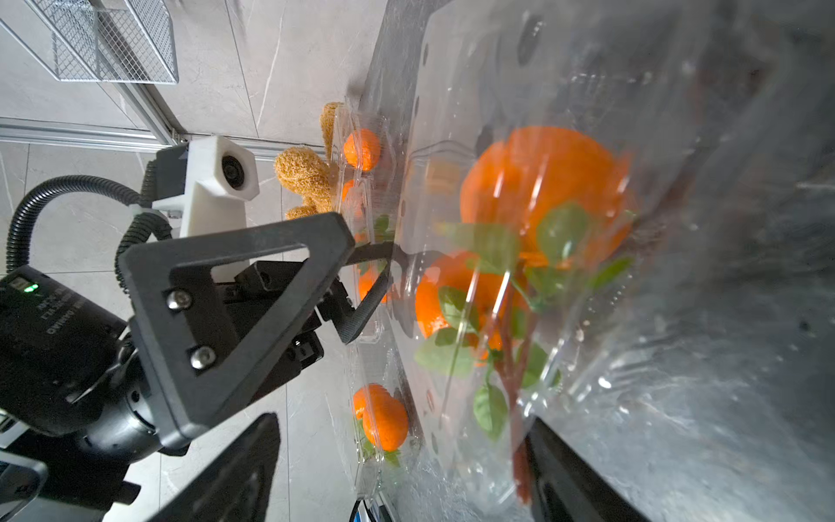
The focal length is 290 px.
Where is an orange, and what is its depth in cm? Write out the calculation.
Position in the image: (363, 140)
Opposite edges: (347, 139), (378, 158)
Apparent size = sqrt((378 - 347)^2 + (158 - 139)^2) = 36 px
Real size ≈ 5.1 cm
Depth = focal length * real size / apparent size = 290 * 5.1 / 36 = 41.1 cm
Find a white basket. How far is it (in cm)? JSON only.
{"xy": [108, 44], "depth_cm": 38.3}
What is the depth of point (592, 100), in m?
0.14
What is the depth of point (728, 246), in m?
0.10
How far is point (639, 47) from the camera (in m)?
0.12
